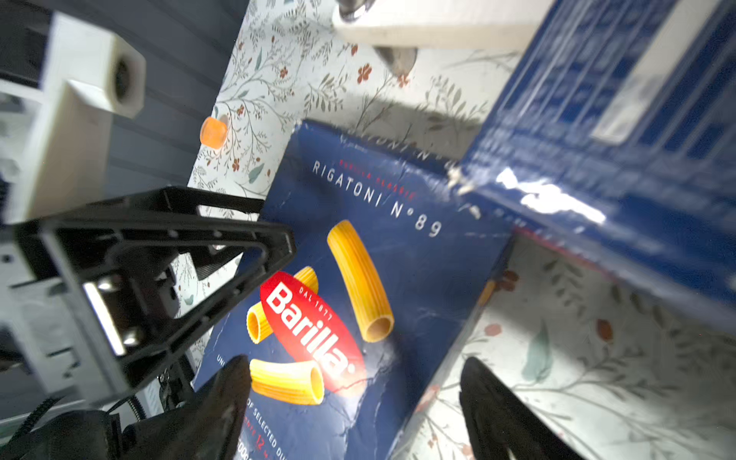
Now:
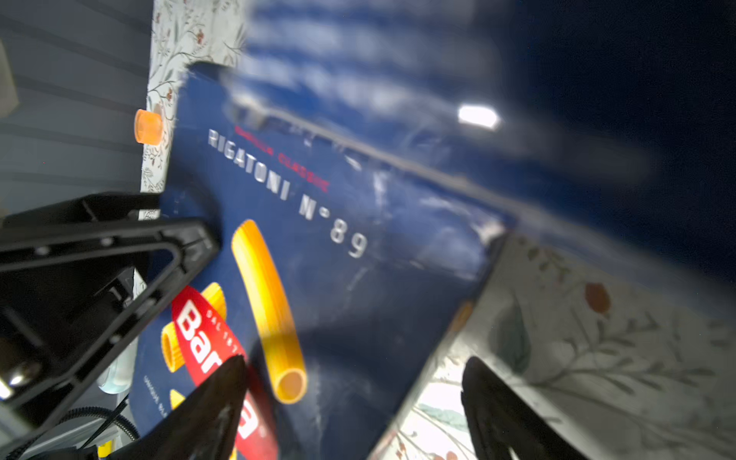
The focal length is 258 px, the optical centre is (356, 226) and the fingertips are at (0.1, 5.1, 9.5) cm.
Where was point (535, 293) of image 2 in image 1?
[560, 322]
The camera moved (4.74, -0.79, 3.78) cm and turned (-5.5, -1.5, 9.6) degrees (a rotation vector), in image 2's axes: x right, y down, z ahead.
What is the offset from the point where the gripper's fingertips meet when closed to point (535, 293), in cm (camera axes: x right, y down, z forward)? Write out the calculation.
Same point in image 1: (560, 322)
Lens distortion: small
With the camera's turn undone = (560, 322) rotated by (5.5, 1.5, -9.6) degrees = (577, 261)
Disparity in x = 577 - 535 = 42 px
Pixels from centre = 577 - 356 = 221 px
Depth = (focal length * move right - pixels from centre * move ahead) / disparity = (258 * 4.74 - 221 * 3.78) / 42 = (1222.92 - 835.38) / 42 = 387.54 / 42 = 9.2 cm
Right of the camera = (x - centre x) * depth / focal length = (535 - 356) * 9.2 / 258 = 6.4 cm
Down from the camera = (y - centre y) * depth / focal length = (293 - 226) * 9.2 / 258 = 2.4 cm
From the fingertips = (right, down, depth) - fingertips = (6.4, 2.4, 9.2) - (0.1, 5.1, 9.5) = (6.3, -2.7, -0.3) cm
Would the fingertips close on that exact spot? no
